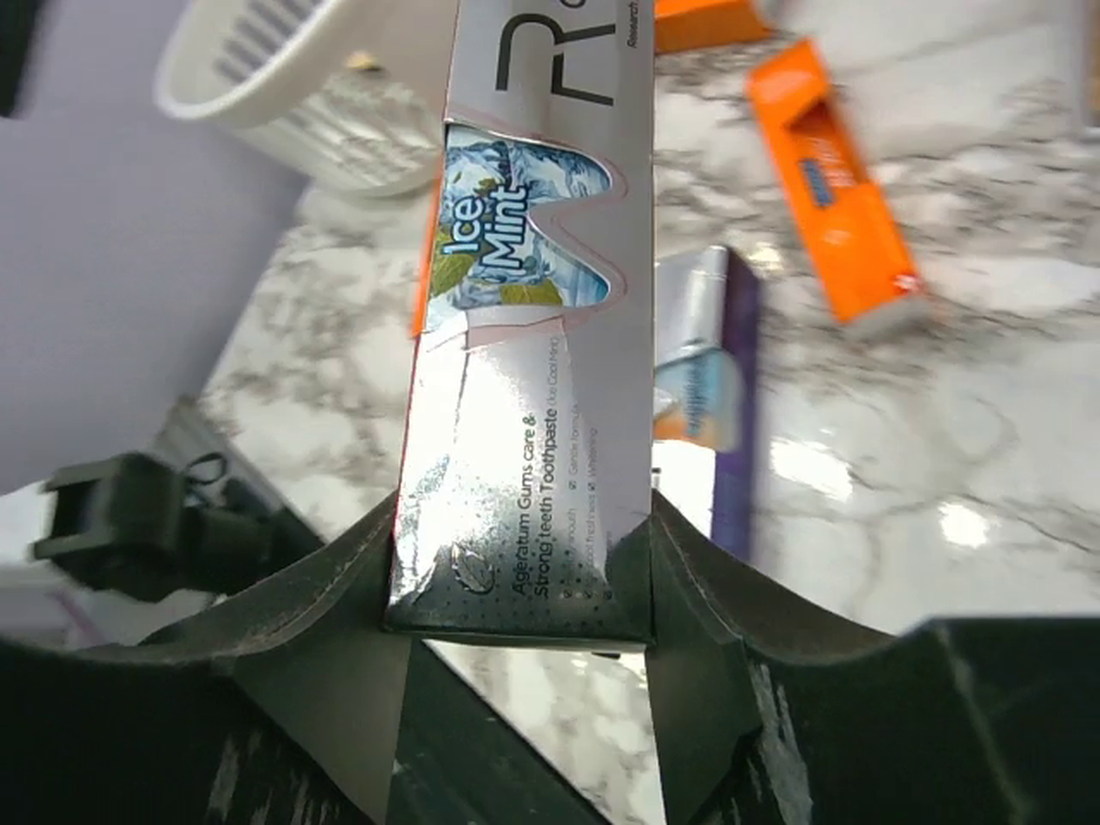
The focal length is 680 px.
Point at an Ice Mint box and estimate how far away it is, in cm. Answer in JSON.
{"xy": [521, 549], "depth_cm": 11.7}
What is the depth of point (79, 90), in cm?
59.4
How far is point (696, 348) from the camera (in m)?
0.31
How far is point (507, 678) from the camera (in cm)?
36.6
